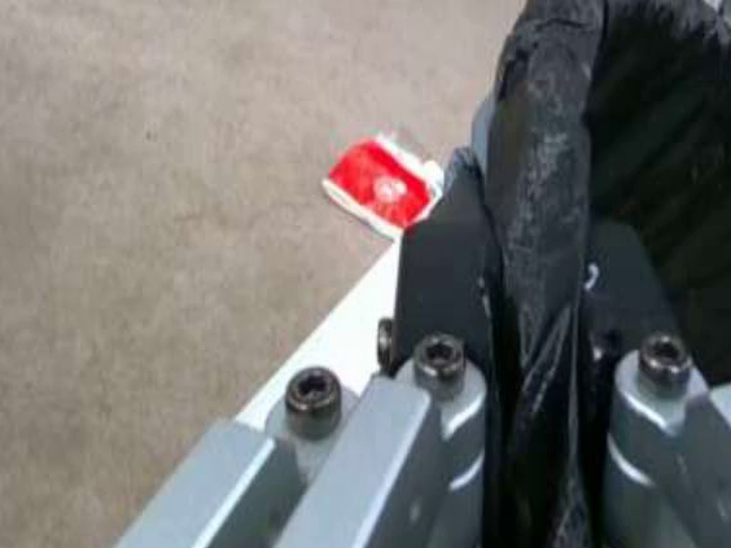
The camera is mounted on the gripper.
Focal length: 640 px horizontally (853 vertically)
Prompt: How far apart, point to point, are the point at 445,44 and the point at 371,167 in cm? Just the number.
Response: 54.5

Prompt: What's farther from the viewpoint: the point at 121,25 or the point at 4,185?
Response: point at 121,25

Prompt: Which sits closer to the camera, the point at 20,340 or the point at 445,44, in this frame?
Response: point at 20,340

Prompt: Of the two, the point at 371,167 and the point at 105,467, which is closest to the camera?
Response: point at 105,467

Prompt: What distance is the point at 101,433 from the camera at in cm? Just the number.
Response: 63.0

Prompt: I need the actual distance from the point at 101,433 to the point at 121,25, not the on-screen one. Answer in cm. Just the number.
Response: 61.8

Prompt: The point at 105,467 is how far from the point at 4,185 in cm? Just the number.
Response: 32.9

